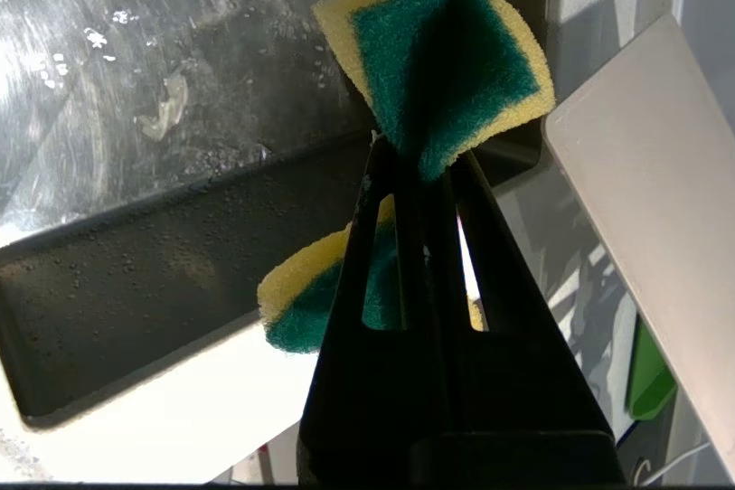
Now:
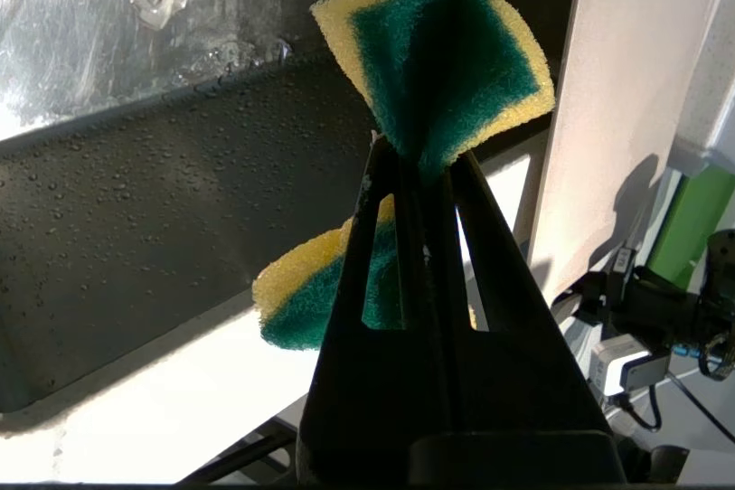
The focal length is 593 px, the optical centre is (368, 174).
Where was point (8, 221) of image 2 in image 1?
[37, 293]
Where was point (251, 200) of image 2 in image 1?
[233, 263]
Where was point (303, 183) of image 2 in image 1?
[277, 248]
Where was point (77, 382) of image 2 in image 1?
[89, 395]
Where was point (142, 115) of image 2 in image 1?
[146, 210]
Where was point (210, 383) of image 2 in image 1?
[198, 403]
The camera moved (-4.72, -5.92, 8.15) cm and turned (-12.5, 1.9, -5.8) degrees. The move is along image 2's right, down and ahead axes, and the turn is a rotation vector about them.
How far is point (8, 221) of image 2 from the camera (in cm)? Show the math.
In image 1: (37, 293)
Lens distortion: small
With the camera's turn undone = (37, 293) rotated by (12.5, -1.9, 5.8) degrees = (12, 128)
Parallax in y = 128 − 221 = -93 px
Pixels from centre = 128 − 174 = -46 px
Depth = (focal length × move down − pixels from centre × move ahead) ÷ parallax = (593 × (-5.92) − (-46) × 8.15) ÷ (-93) = (-3510.56 − (-374.9)) ÷ (-93) = -3135.66 ÷ (-93) = 33.7 cm
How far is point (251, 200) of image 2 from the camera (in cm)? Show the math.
In image 1: (233, 263)
Lens distortion: small
With the camera's turn undone = (233, 263) rotated by (12.5, -1.9, 5.8) degrees = (211, 118)
Parallax in y = 118 − 200 = -82 px
Pixels from centre = 118 − 174 = -56 px
Depth = (focal length × move down − pixels from centre × move ahead) ÷ parallax = (593 × (-5.92) − (-56) × 8.15) ÷ (-82) = (-3510.56 − (-456.4)) ÷ (-82) = -3054.16 ÷ (-82) = 37.2 cm
